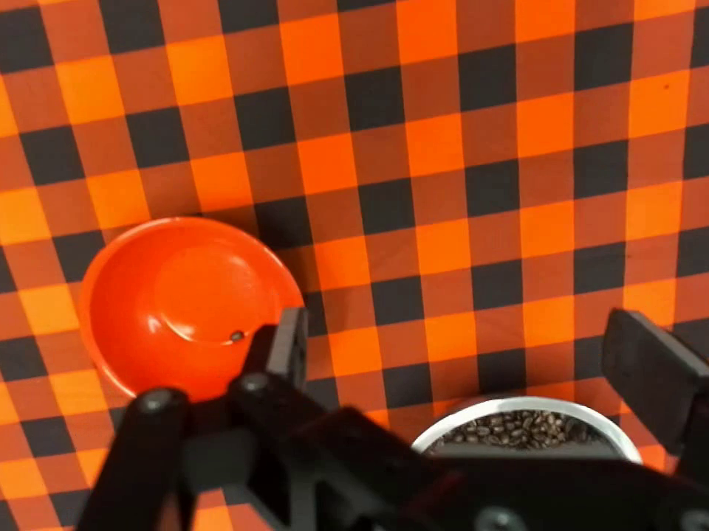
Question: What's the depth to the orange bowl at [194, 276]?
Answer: Around 436 mm.

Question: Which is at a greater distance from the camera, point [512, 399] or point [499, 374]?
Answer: Point [499, 374].

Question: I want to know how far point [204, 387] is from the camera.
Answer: Around 442 mm.

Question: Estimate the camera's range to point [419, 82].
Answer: Around 389 mm.

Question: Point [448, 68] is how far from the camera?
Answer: Around 386 mm.

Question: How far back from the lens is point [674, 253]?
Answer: Around 432 mm.

